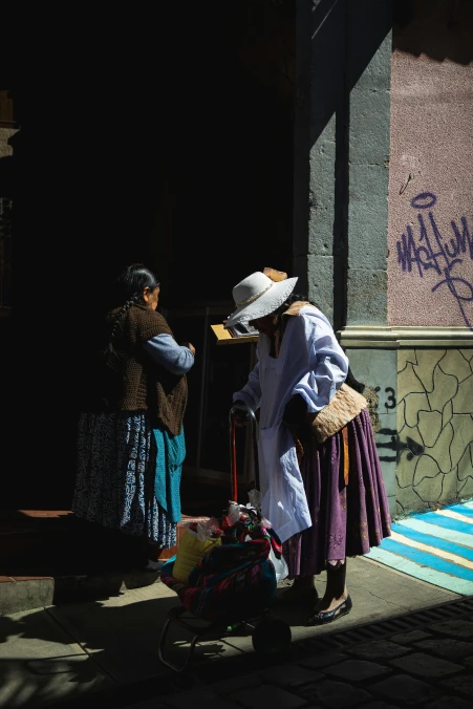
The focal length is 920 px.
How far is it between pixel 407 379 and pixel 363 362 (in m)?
0.48

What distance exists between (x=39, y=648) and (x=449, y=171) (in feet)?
15.4

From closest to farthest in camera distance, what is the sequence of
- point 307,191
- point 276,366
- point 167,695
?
1. point 167,695
2. point 276,366
3. point 307,191

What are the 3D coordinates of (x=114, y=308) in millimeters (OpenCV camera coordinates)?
(-746, -280, 5672)

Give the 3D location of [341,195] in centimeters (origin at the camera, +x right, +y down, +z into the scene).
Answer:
(76, -116, 673)

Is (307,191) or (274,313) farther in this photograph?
(307,191)

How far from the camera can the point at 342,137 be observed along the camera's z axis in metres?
6.72

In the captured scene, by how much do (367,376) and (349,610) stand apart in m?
2.03

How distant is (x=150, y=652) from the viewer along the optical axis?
4.70 metres

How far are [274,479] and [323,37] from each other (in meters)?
3.46

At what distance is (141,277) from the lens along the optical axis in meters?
5.62

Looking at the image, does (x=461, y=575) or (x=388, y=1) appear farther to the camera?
(x=388, y=1)

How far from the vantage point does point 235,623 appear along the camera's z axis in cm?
440

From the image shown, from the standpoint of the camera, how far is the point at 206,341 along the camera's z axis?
7.60 m

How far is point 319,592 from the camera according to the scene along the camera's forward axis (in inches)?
220

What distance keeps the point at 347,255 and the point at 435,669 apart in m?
3.25

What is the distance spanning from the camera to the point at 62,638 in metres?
4.91

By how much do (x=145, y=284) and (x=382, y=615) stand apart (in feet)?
7.81

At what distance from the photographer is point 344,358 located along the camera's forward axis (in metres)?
4.81

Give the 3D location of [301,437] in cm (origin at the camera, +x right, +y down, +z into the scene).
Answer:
(35, 44, 488)

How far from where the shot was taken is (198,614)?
4341 millimetres

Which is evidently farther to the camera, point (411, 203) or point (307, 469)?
point (411, 203)

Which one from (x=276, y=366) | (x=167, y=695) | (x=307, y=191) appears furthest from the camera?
(x=307, y=191)
